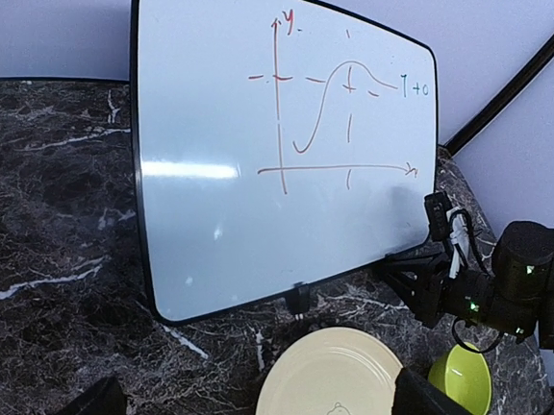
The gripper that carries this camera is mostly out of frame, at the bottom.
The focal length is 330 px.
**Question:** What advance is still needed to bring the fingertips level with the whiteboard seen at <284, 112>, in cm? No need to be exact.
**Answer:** Approximately 24cm.

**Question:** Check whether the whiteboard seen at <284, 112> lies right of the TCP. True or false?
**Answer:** True.

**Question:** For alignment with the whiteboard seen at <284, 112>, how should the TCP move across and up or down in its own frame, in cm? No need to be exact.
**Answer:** 3cm to the right, then 6cm up.

